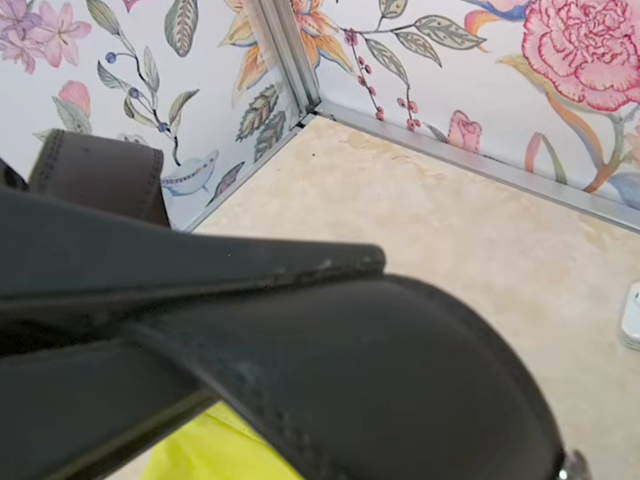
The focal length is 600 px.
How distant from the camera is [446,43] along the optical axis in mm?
633

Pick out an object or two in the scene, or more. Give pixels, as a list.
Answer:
- black belt (384, 392)

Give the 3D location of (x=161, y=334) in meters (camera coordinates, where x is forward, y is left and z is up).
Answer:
(0.084, 0.022, -0.012)

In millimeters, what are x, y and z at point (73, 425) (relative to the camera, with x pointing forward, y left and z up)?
(80, 33, -23)

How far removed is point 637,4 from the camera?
1.506 ft

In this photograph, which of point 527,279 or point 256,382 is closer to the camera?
point 256,382

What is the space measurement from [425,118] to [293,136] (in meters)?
0.204

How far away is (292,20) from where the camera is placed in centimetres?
81.2

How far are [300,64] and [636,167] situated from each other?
473 millimetres

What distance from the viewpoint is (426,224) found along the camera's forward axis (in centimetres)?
64.3

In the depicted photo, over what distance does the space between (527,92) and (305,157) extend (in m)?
0.303

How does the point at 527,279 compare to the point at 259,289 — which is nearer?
the point at 259,289

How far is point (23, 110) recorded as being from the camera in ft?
2.172

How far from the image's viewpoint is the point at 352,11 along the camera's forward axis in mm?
715

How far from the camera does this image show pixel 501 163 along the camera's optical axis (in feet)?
2.182

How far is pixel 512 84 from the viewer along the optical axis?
0.602 meters

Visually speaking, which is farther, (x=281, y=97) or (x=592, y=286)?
(x=281, y=97)

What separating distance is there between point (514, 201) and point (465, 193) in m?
0.054
